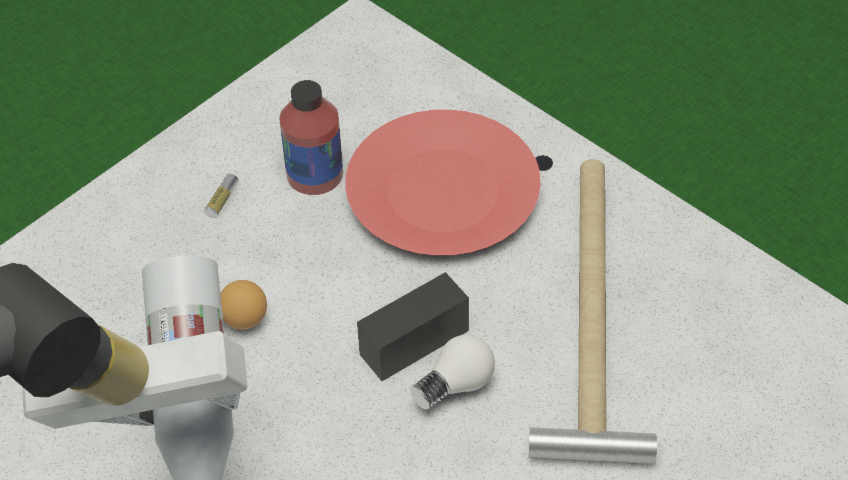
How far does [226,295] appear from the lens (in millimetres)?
1439

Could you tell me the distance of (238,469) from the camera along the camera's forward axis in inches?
53.92

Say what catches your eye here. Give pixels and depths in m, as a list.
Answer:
- plate (442, 182): 1.574 m
- bottle (311, 140): 1.510 m

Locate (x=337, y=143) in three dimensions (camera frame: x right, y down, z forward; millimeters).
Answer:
(-85, -95, 1539)

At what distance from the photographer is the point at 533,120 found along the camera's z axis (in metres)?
1.63

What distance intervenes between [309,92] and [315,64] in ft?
0.66

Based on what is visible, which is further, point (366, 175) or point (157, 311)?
point (366, 175)

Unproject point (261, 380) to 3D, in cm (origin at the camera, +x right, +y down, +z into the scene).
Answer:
(-14.9, 12.8, 142.9)

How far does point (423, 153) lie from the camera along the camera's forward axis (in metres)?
1.60

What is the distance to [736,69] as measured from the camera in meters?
2.60

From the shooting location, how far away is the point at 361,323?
4.609ft

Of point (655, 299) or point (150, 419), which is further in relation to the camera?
point (655, 299)

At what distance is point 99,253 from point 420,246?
0.32 metres

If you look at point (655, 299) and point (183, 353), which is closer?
point (183, 353)

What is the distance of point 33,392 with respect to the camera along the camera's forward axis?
3.097ft

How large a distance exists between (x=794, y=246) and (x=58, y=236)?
122.4 centimetres

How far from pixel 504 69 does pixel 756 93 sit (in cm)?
41.5

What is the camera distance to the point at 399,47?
1706 millimetres
